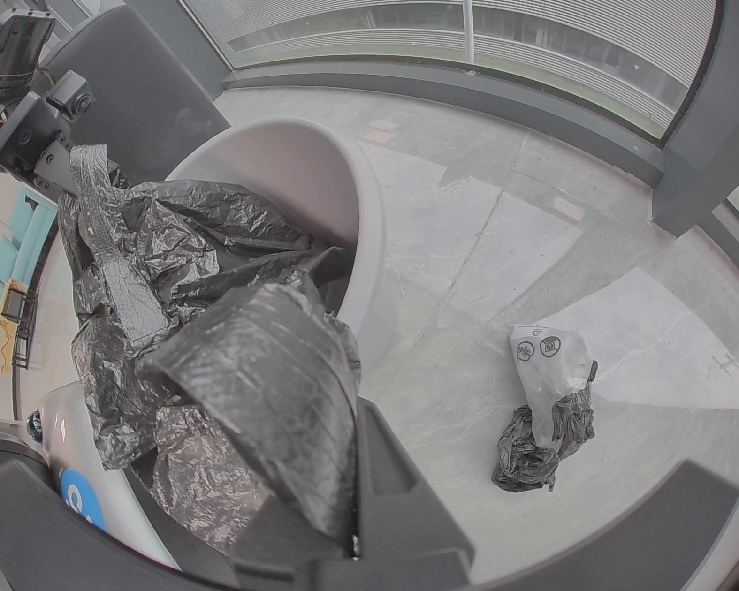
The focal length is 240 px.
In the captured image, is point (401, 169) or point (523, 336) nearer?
point (523, 336)

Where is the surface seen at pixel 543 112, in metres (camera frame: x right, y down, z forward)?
(0.321, -0.315, 0.312)

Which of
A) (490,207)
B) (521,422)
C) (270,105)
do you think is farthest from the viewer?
(270,105)

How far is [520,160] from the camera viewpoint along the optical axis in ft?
1.137

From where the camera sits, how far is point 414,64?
0.412 meters

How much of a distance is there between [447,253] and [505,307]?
0.355 ft

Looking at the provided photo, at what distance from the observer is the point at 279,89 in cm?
58.9

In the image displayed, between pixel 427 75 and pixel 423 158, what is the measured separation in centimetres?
22.1

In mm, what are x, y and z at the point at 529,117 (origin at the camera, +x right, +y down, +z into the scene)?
(306, -320, 337)

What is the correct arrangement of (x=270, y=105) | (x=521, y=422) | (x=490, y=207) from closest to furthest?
(x=521, y=422), (x=490, y=207), (x=270, y=105)

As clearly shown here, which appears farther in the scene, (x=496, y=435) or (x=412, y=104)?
(x=412, y=104)

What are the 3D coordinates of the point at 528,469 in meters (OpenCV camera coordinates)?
(0.165, 0.180, 0.199)

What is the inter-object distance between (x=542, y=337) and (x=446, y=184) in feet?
0.884

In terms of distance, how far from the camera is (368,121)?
446 mm

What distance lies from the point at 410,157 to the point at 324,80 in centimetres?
40.4

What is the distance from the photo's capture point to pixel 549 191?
1.058 feet

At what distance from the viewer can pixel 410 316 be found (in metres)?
0.332

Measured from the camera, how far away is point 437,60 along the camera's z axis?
0.384m

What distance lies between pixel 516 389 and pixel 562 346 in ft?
0.300

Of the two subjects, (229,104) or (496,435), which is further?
(229,104)

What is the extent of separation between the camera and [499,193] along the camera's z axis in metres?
0.343

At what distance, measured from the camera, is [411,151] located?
400mm

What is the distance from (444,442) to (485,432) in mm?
53
